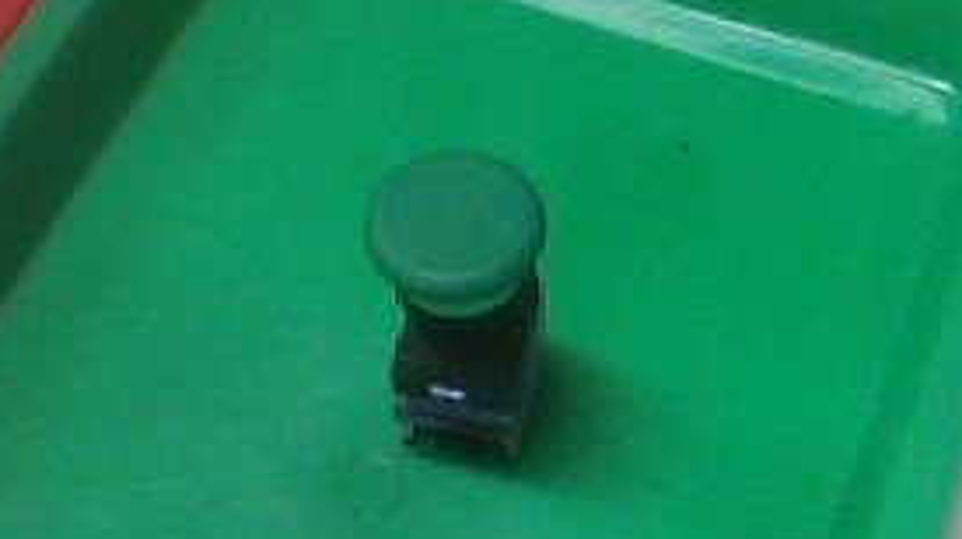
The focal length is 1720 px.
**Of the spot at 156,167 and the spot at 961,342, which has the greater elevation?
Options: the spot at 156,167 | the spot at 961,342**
the spot at 961,342

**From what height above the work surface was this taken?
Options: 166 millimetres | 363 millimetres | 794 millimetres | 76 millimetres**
363 millimetres

